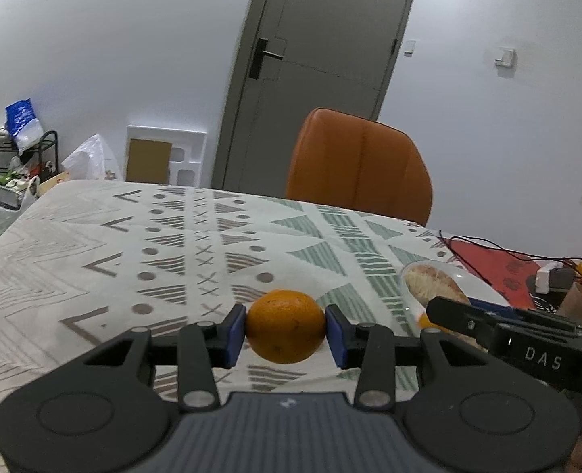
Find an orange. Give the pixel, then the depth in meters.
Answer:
[285,326], 0.122 meters

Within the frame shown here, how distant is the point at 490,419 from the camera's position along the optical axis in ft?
0.14

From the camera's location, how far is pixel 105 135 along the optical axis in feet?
4.57

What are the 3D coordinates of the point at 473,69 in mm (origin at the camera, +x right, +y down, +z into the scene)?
(778, -712, 957)

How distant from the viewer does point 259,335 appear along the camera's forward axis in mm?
124

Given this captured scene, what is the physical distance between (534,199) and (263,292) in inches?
37.04

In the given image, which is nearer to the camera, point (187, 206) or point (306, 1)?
point (187, 206)

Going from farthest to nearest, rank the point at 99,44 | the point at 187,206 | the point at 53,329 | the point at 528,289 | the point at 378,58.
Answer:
the point at 378,58, the point at 99,44, the point at 528,289, the point at 187,206, the point at 53,329

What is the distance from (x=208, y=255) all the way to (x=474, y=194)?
3.510 feet

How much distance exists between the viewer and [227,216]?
0.42 meters

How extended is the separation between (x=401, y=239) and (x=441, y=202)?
0.84 m

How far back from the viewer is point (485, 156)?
94.6cm

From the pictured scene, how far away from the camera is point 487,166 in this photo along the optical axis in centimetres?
93.5

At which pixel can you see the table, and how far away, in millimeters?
(89, 253), 274 millimeters

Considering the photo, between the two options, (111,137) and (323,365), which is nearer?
(323,365)

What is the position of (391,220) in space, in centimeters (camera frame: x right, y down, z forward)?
(20.3, -3.3, 58.1)

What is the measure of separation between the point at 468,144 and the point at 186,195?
3.623ft

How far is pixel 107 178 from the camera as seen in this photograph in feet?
4.22

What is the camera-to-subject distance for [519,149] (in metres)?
0.78
